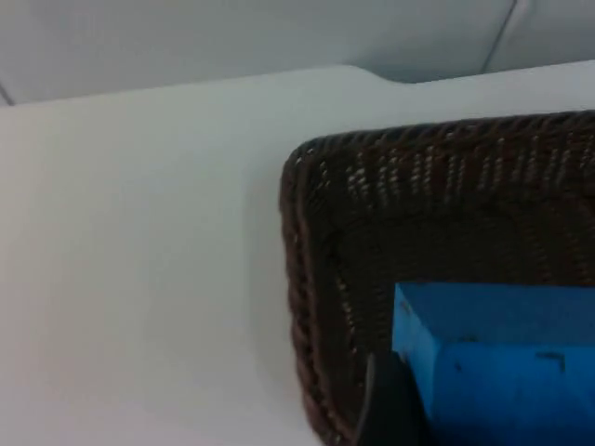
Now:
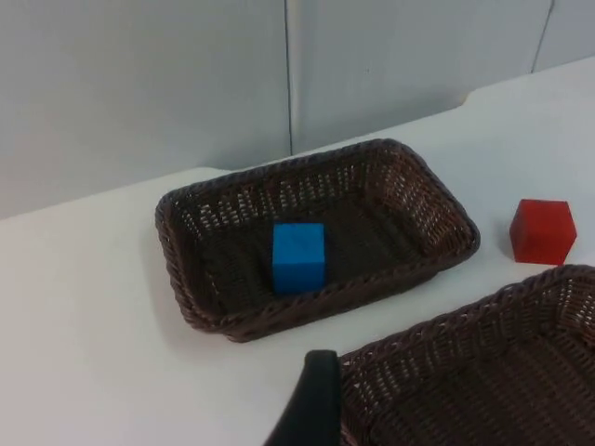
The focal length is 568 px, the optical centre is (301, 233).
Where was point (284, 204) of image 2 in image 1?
[479, 185]
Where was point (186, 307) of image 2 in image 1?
[315, 396]
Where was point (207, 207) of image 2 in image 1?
[361, 173]
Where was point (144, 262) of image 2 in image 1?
[246, 227]
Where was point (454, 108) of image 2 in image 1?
out of view
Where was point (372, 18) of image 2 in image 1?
out of view
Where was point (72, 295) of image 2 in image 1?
[138, 261]
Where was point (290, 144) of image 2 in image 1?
[491, 49]
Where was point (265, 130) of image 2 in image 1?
[464, 25]
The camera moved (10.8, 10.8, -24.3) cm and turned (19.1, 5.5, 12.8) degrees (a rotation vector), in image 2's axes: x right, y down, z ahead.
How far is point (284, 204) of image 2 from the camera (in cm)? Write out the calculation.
Match in image 1: (479, 185)
Lens distortion: small
Corrected for the turn = (479, 185) rotated by (-19.1, -5.5, -12.8) degrees = (429, 342)
Parallax in x = 429 - 284 = 145 px
Pixels from centre = 429 - 301 = 128 px
Depth = (focal length · move right - pixels from centre · move ahead) / parallax = (568 · 10.8 - 128 · (-24.3)) / 145 = (6134.4 - (-3110.4)) / 145 = 9244.8 / 145 = 63.8 cm
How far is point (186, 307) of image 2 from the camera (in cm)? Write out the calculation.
Match in image 1: (315, 396)
Lens distortion: small
Corrected for the turn = (315, 396) rotated by (-19.1, -5.5, -12.8) degrees = (324, 628)
Parallax in y = 628 - 307 = 321 px
Pixels from centre = 628 - 233 = 395 px
Depth = (focal length · move down - pixels from centre · move ahead) / parallax = (568 · 10.8 - 395 · (-24.3)) / 321 = (6134.4 - (-9598.5)) / 321 = 15732.9 / 321 = 49.0 cm
